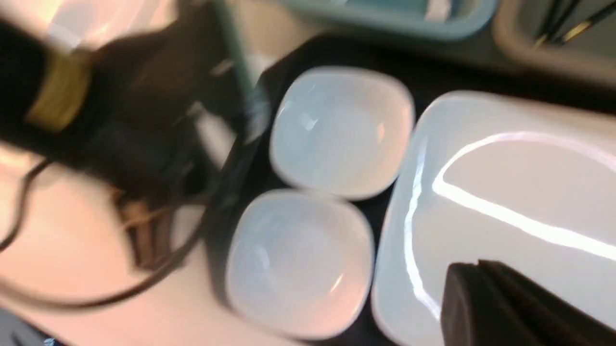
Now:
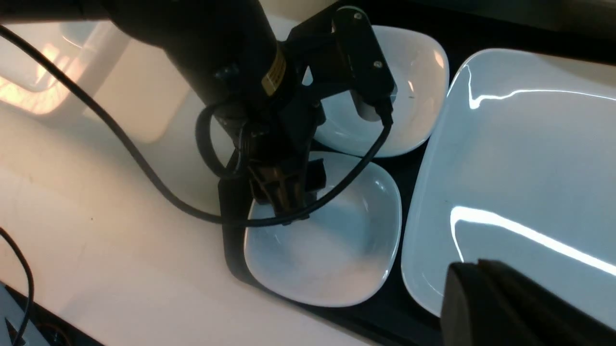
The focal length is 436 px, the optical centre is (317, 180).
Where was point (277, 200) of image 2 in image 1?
moved
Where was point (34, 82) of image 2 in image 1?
hidden
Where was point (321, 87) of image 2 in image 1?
moved
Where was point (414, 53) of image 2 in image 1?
[383, 97]
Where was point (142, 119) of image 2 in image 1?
hidden
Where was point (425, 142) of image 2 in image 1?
[393, 183]
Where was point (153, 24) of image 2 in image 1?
moved
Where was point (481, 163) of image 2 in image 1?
[445, 204]
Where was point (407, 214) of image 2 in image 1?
[377, 252]
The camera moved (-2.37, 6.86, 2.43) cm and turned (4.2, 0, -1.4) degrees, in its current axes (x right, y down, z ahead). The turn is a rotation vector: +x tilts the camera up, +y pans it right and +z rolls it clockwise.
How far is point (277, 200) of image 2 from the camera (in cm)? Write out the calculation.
Match in image 1: it moved, so can't triangulate
Depth ≈ 31.0 cm
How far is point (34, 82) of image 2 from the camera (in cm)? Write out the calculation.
Match in image 1: hidden, so can't triangulate
Depth ≈ 51.0 cm
